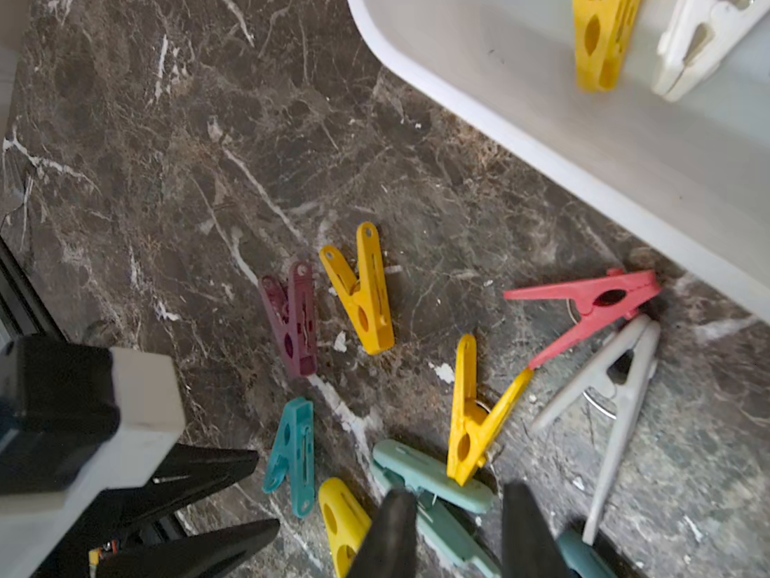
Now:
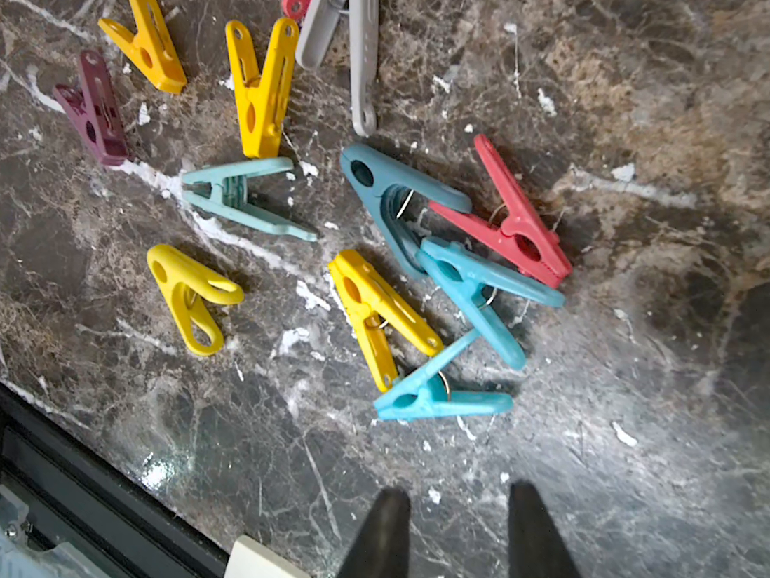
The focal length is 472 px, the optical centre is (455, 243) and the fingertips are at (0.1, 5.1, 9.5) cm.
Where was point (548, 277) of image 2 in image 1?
out of view
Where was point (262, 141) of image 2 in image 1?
[471, 471]
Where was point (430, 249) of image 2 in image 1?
out of view
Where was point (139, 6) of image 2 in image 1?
[366, 261]
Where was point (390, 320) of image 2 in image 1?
out of view
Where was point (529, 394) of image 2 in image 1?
out of view
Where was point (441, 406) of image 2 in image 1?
out of view
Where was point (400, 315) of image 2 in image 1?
out of view
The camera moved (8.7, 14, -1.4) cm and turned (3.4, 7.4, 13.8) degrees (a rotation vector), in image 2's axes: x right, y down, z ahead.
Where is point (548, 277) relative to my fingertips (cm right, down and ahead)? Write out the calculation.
Same point in image 1: out of view, so can't triangulate
Depth ≈ 16.0 cm
Right of the camera = (x - centre x) · depth / focal length = (548 - 455) · 16.0 / 472 = 3.2 cm
Down from the camera = (y - centre y) · depth / focal length = (277 - 243) · 16.0 / 472 = 1.2 cm
From the fingertips = (right, down, depth) - fingertips = (3.2, 1.2, 16.0) - (0.1, 5.1, 9.5) = (3.1, -3.9, 6.5) cm
Between the fingers? no
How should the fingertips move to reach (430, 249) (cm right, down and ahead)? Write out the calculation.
Same point in image 1: out of view, so can't triangulate
Depth ≈ 17.7 cm
Right of the camera = (x - centre x) · depth / focal length = (430 - 455) · 17.7 / 472 = -0.9 cm
Down from the camera = (y - centre y) · depth / focal length = (249 - 243) · 17.7 / 472 = 0.2 cm
From the fingertips = (right, down, depth) - fingertips = (-0.9, 0.2, 17.7) - (0.1, 5.1, 9.5) = (-1.0, -4.9, 8.2) cm
Between the fingers? no
